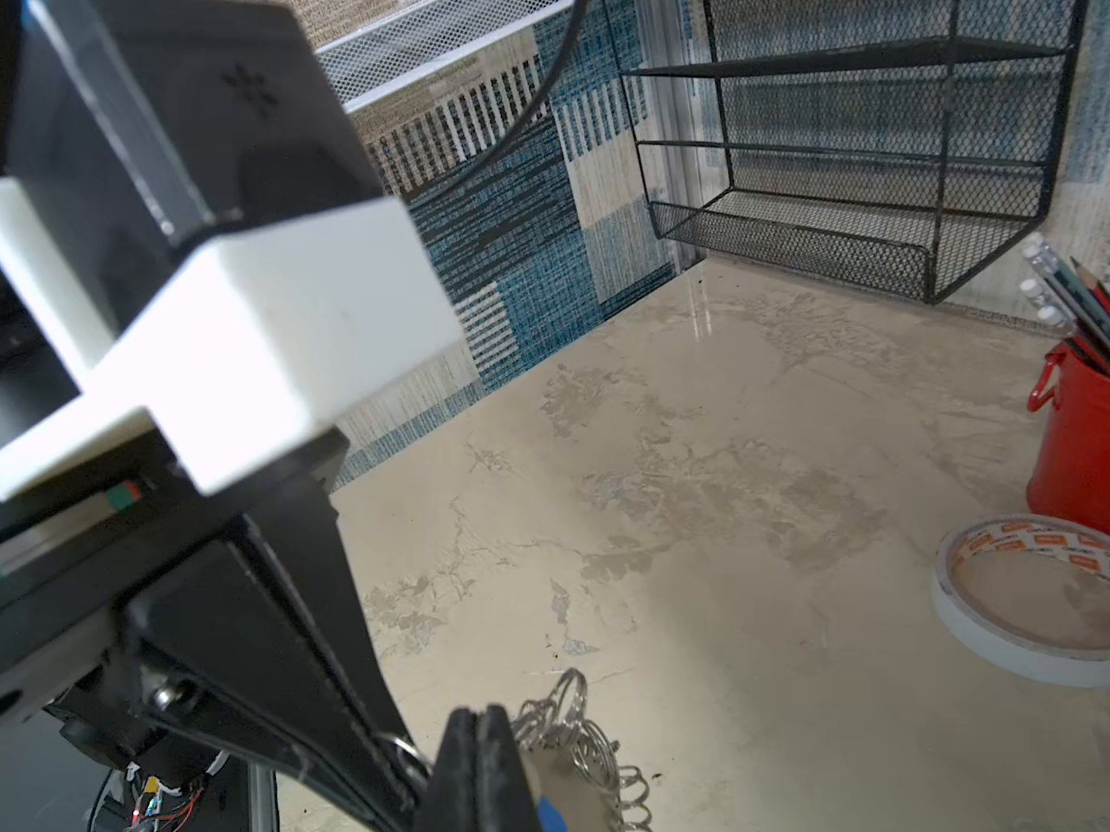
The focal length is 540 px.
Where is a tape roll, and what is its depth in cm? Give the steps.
Pixel: (1016, 532)
Edges: (1027, 676), (1077, 524)
Span in pixels = sqrt((1077 - 1027)**2 + (676 - 524)**2) = 160 px
Real span ~ 9.3 cm
Distance = focal length * real span / span in pixels = 540 * 9.3 / 160 = 31.4 cm
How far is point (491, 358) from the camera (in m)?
0.772
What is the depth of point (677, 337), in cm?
64.4
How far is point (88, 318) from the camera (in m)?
0.069
